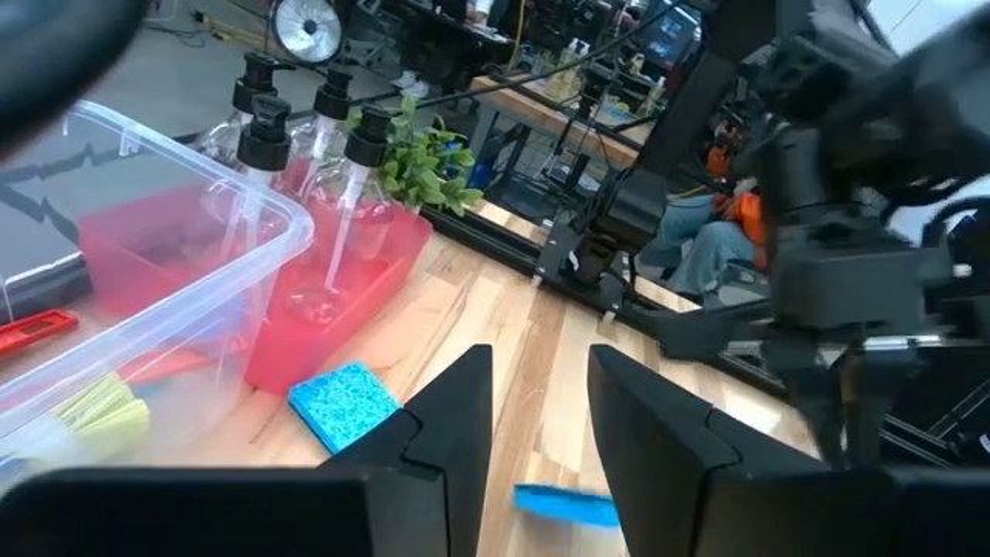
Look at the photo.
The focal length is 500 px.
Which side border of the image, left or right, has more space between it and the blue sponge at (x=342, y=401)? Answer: Right
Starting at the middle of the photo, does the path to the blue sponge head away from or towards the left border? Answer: Towards
